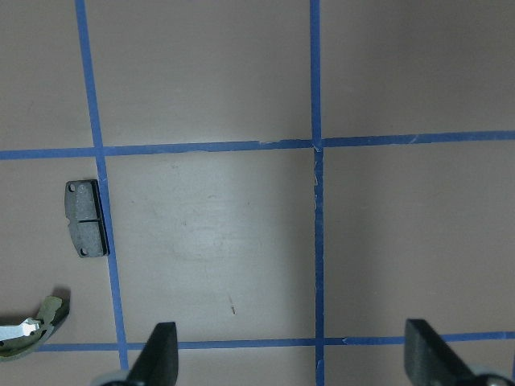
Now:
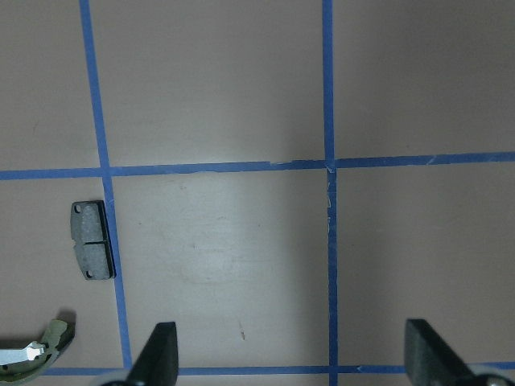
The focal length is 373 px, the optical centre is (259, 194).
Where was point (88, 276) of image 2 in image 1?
[82, 253]
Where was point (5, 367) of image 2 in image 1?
[1, 343]
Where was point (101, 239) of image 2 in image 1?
[95, 217]
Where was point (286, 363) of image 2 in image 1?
[274, 336]
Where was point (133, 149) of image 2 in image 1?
[126, 129]
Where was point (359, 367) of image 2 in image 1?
[344, 339]
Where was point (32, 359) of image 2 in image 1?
[28, 334]
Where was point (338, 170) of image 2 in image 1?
[324, 149]
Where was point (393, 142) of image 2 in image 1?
[377, 122]
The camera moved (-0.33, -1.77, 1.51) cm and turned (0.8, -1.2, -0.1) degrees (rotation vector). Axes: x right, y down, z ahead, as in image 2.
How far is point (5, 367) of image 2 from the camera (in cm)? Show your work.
In image 1: (1, 343)
Lens distortion: small
Without the rotation = (1, 343) rotated by (-0.8, 1.2, 0.1) degrees = (11, 346)
Disparity in y = 346 − 367 = -21 px
Pixels from centre = 346 − 194 = 152 px
Depth = (focal length × move down − pixels from centre × move ahead) / disparity = (373 × (-1.77) − 152 × 1.51) / (-21) = (-660.21 − 229.52) / (-21) = -889.73 / (-21) = 42.4 cm
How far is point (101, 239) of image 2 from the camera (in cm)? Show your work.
In image 1: (95, 217)
Lens distortion: small
Without the rotation = (95, 217) rotated by (-0.8, 1.2, 0.1) degrees = (104, 222)
Disparity in y = 222 − 239 = -17 px
Pixels from centre = 222 − 194 = 28 px
Depth = (focal length × move down − pixels from centre × move ahead) / disparity = (373 × (-1.77) − 28 × 1.51) / (-17) = (-660.21 − 42.28) / (-17) = -702.49 / (-17) = 41.3 cm
